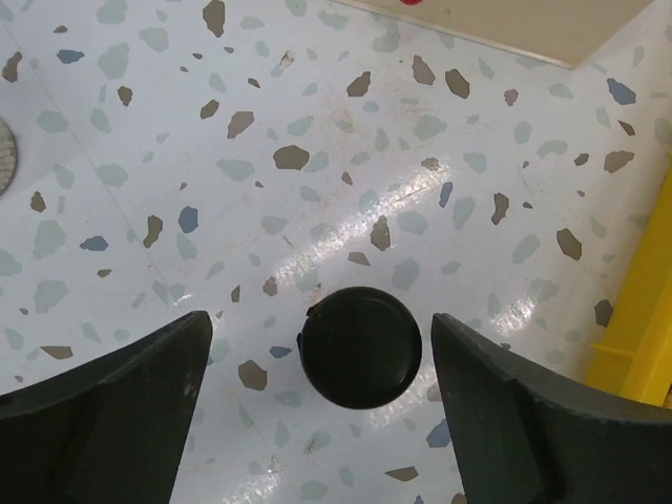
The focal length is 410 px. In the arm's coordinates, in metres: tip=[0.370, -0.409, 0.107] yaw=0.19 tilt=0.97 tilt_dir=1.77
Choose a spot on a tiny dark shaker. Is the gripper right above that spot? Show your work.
Tiny dark shaker: at (359, 348)
Spot straight below the gripper: (320, 322)
Error right in the picture ≈ 0.014 m
Error up in the picture ≈ -0.007 m
Picture right, in the arm's axes = (cos(yaw), sin(yaw)) = (cos(0.19), sin(0.19)) = (0.982, 0.189)
Picture up, in the arm's axes = (-sin(yaw), cos(yaw)) = (-0.189, 0.982)
Move = error right × picture right + error up × picture up = 0.014 × (0.982, 0.189) + (-0.007) × (-0.189, 0.982) = (0.015, -0.004) m
Target = tip + move = (0.370, -0.409) + (0.015, -0.004) = (0.385, -0.413) m
Distance to move = √(0.015² + (-0.004)²) = 0.016 m
Lined up (within 0.02 m)? 0.016 < 0.02, so yes
